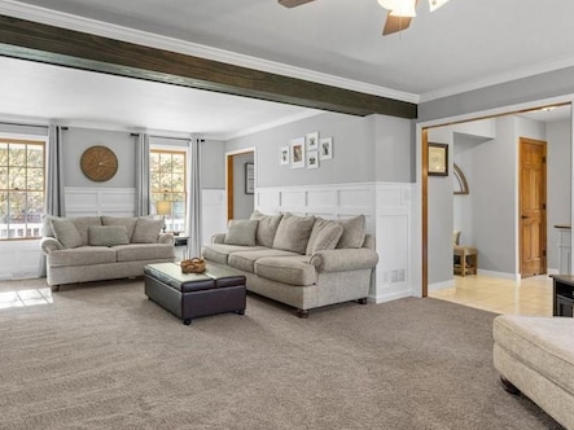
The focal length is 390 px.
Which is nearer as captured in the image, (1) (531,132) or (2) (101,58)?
(2) (101,58)

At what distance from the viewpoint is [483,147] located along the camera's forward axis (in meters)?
6.99

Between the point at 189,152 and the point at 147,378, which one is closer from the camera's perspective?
the point at 147,378

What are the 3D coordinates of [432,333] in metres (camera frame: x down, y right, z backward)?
(1.06, 1.28, -3.77)

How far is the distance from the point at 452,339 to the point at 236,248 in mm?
2999

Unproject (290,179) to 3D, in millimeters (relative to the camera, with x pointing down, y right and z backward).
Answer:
(-568, 32, -6234)

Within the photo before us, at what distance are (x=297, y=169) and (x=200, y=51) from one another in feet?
10.0

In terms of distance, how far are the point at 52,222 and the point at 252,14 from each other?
4.41 metres

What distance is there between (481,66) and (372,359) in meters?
3.00

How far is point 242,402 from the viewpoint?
236 centimetres

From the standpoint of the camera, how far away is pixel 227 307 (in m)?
3.96

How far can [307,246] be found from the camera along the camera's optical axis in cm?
499

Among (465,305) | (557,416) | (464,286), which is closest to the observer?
(557,416)

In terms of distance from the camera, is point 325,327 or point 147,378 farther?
point 325,327

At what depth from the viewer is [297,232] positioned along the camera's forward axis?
5.16m

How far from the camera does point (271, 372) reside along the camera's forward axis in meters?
2.78

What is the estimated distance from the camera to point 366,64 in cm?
392

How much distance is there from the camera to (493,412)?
7.91ft

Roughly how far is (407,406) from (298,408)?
640 millimetres

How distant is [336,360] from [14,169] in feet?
18.8

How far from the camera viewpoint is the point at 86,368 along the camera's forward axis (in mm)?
2698

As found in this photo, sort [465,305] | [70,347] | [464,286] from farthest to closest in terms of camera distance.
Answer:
[464,286] > [465,305] > [70,347]

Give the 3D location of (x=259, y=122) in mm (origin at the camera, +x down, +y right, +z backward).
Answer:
(-1570, -485, -6583)
